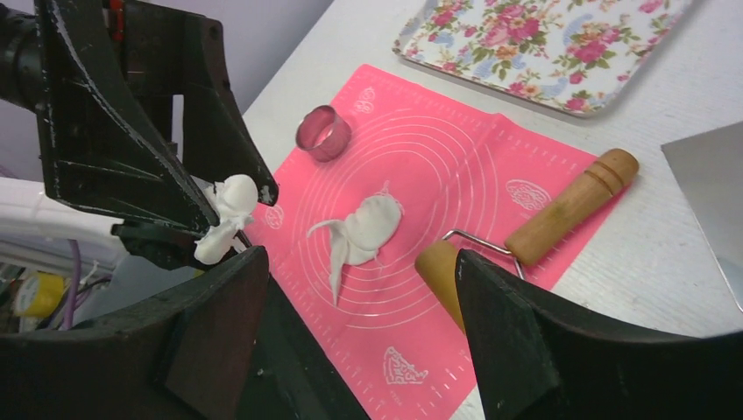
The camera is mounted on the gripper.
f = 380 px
1. If the thin white dumpling wrapper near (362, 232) and the wooden rolling pin traded places, would the wooden rolling pin end up to the left or right of the thin white dumpling wrapper? Return JSON.
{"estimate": "left"}
2. If the gripper moves right in the camera's view, relative to the wooden rolling pin is it heading toward it or away from it? Return JSON.
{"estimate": "toward it"}
